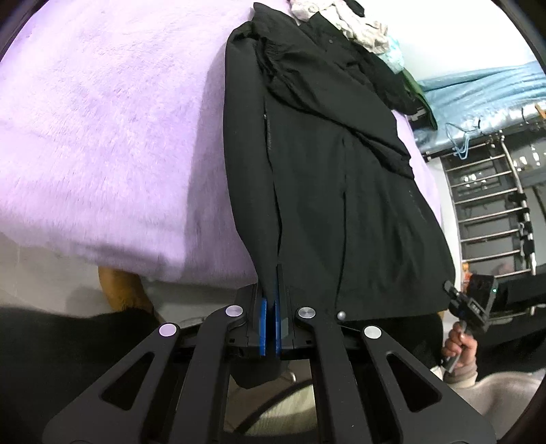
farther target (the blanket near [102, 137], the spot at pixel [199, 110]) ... The spot at pixel [199, 110]
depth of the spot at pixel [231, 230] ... 195 millimeters
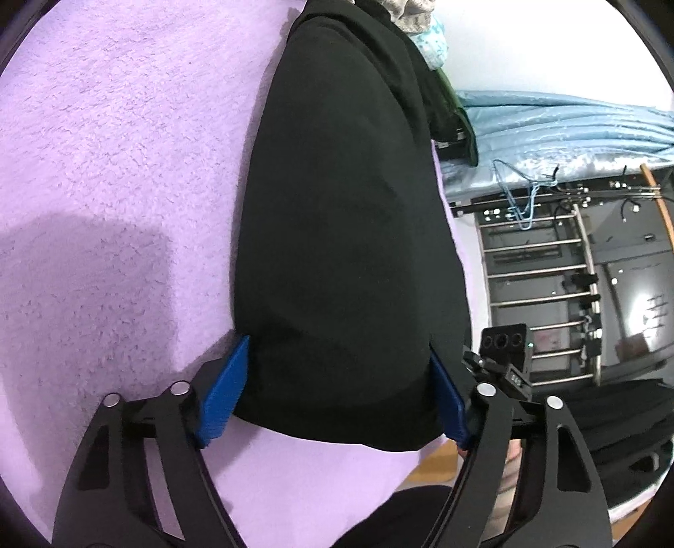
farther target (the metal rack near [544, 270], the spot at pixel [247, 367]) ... The metal rack near [544, 270]
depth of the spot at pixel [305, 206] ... 106 millimeters
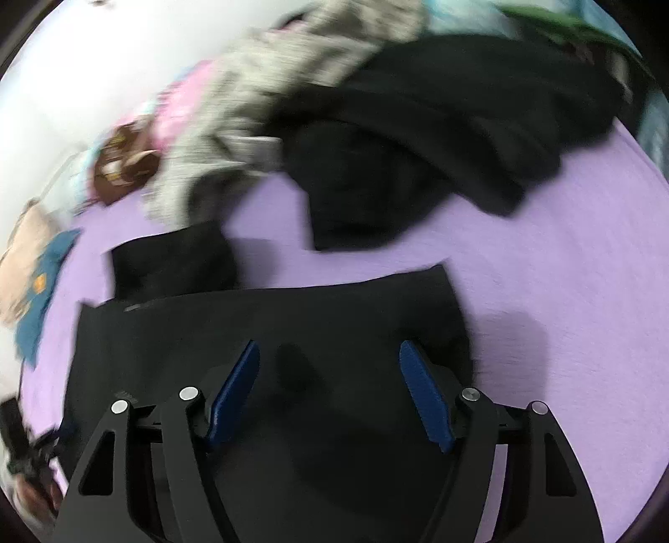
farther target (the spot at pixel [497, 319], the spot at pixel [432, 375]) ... The spot at pixel [497, 319]
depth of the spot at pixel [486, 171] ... 182 millimeters
